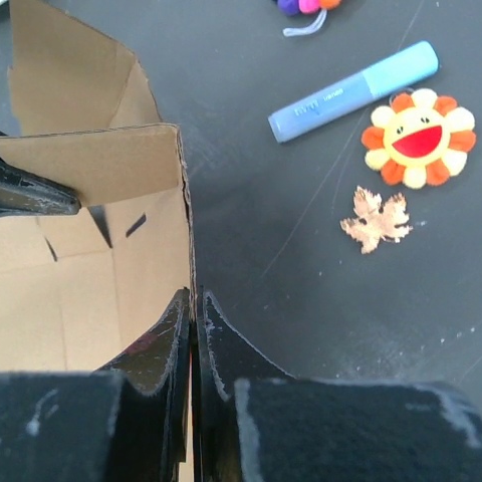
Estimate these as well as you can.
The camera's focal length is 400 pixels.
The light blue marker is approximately 0.9 inches in width.
